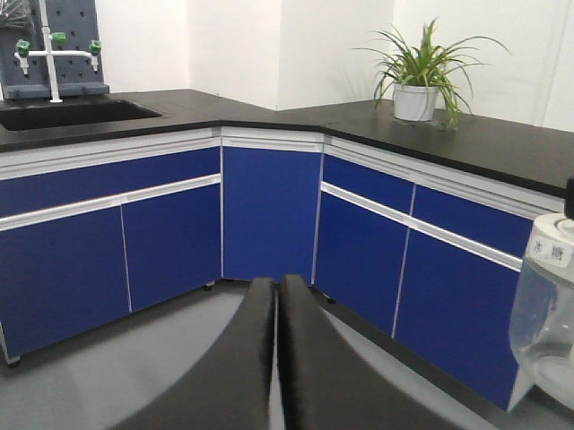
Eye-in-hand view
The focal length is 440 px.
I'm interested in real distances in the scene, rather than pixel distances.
est. distance point [171, 325] to point [223, 123]: 0.8 metres
point [100, 331] or point [134, 144] in front: point [134, 144]
straight-line distance point [100, 331] to point [427, 72]: 1.5 metres
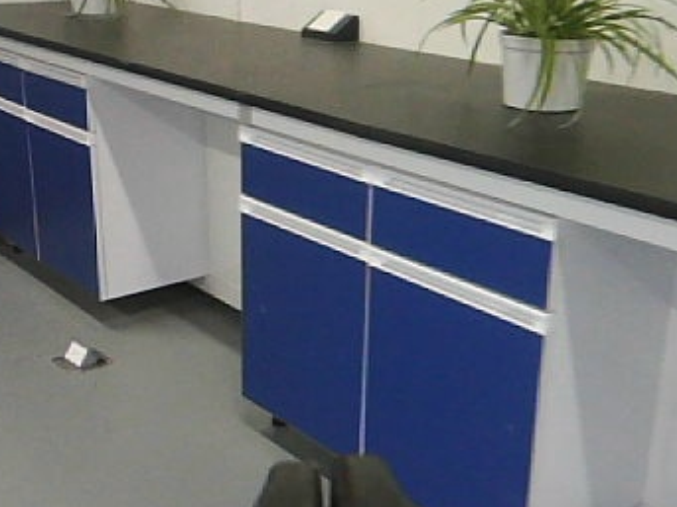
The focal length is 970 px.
est. distance point [626, 263] to point [107, 369]: 1.4 metres
point [626, 263] or point [348, 83] in front: point [626, 263]
straight-line distance point [399, 162] to point [610, 369]: 0.5 metres
